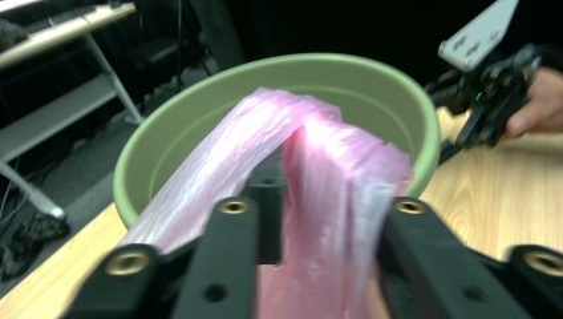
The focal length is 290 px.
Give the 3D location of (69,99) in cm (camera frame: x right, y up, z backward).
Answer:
(-127.8, 36.6, -172.3)

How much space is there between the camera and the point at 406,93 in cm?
20.2

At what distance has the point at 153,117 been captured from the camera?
0.24 meters

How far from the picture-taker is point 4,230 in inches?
56.80

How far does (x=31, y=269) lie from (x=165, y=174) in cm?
146.9

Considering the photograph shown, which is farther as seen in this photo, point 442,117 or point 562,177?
point 442,117

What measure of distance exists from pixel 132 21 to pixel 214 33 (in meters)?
0.90

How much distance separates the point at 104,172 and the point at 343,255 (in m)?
1.93

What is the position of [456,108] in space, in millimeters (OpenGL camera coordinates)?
(220, 65, -361)

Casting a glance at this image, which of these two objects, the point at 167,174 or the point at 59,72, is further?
the point at 59,72

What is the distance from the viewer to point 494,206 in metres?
0.34

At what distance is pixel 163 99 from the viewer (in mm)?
2258

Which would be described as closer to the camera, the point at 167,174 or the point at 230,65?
the point at 167,174

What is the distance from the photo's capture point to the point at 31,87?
5.318ft

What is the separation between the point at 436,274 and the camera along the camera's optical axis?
54 millimetres

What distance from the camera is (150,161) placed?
231 millimetres

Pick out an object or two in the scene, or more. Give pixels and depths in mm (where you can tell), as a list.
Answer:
- bag [332,165]
- bin [201,112]: 279 mm

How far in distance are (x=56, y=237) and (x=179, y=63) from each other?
1.18m
